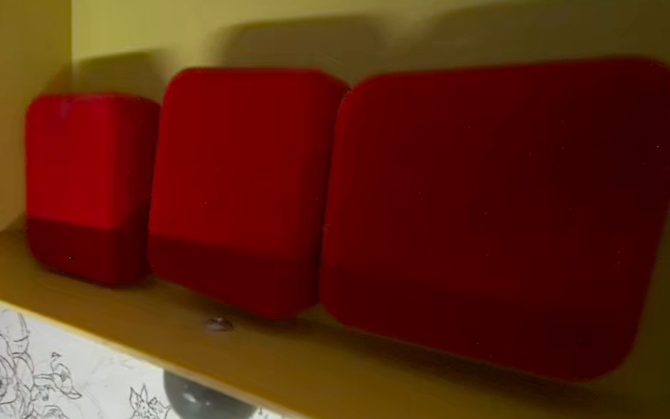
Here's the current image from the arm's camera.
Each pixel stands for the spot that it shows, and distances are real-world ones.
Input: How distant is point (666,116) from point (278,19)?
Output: 9.2 centimetres
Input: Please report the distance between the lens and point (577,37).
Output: 12.5 centimetres
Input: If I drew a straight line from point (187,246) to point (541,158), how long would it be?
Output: 8.2 centimetres
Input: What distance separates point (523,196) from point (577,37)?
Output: 4.0 centimetres
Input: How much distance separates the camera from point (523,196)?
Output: 10.4 centimetres
